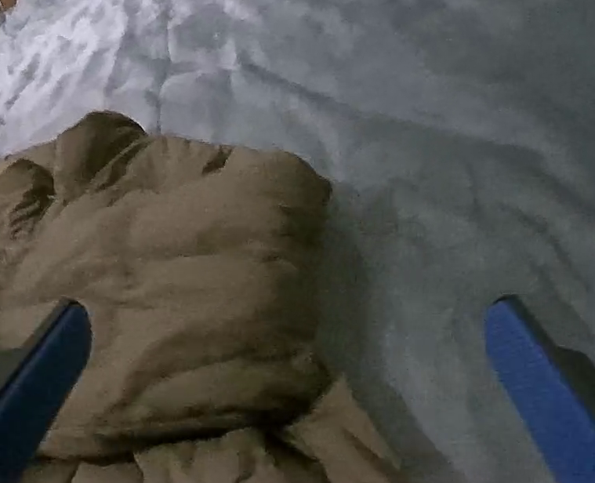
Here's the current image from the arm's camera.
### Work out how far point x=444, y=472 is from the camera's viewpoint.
Estimated at 212 millimetres.

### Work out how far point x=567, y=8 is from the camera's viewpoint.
Estimated at 389 millimetres.

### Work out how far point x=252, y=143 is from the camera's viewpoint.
Estimated at 423 millimetres.

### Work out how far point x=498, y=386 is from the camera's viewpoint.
Estimated at 228 millimetres.

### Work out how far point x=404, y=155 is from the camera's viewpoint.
Estimated at 353 millimetres.

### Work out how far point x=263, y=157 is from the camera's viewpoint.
Estimated at 316 millimetres.

